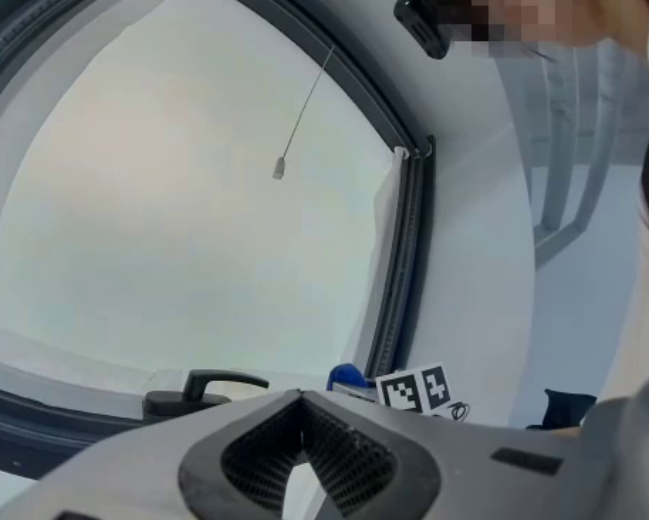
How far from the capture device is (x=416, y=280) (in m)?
0.528

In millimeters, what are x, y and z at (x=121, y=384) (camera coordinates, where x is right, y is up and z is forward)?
(-251, -151, 170)

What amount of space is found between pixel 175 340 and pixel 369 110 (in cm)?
65.3

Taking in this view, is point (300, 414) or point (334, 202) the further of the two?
point (334, 202)

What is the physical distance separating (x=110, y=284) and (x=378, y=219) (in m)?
0.554

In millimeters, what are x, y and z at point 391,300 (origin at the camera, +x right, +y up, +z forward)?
(165, -97, 513)

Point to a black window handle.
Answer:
(202, 382)

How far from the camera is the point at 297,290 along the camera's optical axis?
0.372 metres

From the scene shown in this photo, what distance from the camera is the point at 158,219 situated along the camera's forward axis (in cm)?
22.1

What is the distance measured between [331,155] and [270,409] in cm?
46.7

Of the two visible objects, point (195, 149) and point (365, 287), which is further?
point (365, 287)

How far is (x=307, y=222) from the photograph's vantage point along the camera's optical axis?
1.284 feet

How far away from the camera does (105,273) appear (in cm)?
17.4

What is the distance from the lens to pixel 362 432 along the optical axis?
61mm

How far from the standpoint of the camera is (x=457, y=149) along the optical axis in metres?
0.589

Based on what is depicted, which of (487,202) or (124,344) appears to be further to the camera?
(487,202)

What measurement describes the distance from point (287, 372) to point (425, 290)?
1.257 ft

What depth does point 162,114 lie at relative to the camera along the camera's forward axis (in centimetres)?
21.8
